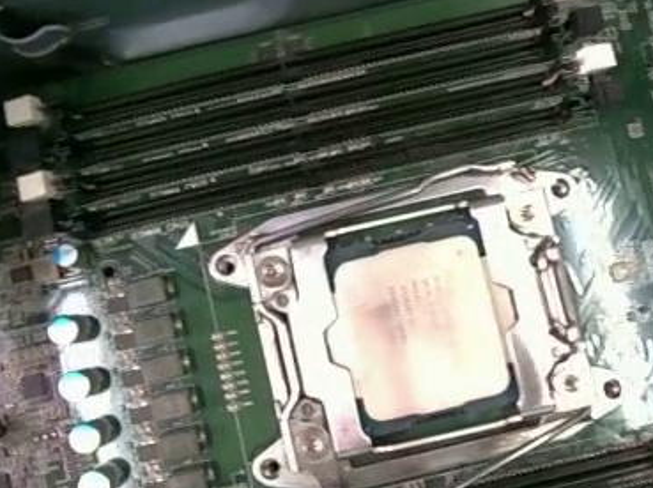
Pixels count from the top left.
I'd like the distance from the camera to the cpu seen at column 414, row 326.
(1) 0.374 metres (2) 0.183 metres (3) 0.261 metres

(2)

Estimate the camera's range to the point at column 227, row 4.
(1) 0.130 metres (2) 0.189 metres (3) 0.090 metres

(2)

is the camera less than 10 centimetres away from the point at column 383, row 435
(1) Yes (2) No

(2)

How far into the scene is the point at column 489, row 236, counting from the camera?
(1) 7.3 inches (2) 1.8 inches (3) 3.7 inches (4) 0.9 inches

(1)

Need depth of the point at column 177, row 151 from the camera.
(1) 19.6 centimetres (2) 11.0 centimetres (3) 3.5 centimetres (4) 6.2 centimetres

(1)

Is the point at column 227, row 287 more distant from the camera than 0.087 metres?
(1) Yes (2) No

(1)

